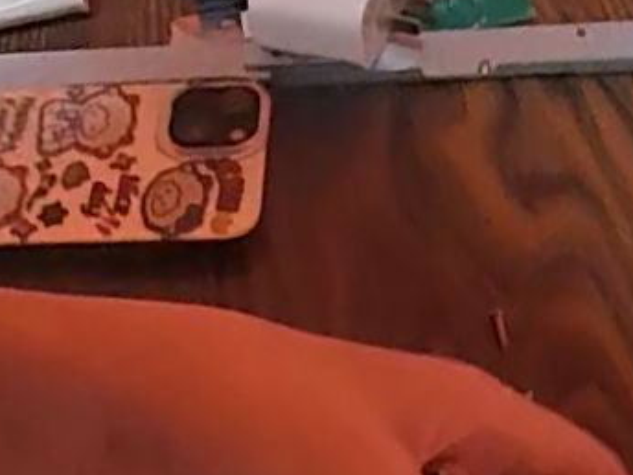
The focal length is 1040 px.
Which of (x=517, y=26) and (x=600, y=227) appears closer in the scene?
(x=600, y=227)

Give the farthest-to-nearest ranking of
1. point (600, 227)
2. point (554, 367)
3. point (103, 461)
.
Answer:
point (600, 227) → point (554, 367) → point (103, 461)

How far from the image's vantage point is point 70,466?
209 millimetres

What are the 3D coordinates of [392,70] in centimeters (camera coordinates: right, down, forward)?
(2.6, -5.6, 35.5)

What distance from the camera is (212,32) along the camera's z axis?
381 mm

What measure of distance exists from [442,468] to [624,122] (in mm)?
180

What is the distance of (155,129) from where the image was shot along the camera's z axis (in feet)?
1.122

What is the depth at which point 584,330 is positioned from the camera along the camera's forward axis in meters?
0.297

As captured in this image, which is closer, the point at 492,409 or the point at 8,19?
the point at 492,409

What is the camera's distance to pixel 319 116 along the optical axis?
347 millimetres

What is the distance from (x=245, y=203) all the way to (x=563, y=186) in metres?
0.100

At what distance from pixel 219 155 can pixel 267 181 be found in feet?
0.064

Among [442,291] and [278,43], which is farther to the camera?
[278,43]

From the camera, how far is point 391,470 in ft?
0.629

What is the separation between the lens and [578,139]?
1.118ft

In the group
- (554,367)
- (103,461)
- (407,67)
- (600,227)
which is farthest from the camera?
(407,67)

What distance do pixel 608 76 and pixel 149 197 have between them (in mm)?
158

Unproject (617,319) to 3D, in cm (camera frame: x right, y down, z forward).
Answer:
(8.6, 2.4, 30.0)

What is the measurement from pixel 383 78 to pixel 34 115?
4.68 inches

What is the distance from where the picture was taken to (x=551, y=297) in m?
0.304

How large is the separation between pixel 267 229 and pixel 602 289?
10.1cm

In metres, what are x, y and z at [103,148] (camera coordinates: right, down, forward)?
(-0.069, -0.029, 0.340)

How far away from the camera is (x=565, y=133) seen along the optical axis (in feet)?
1.121
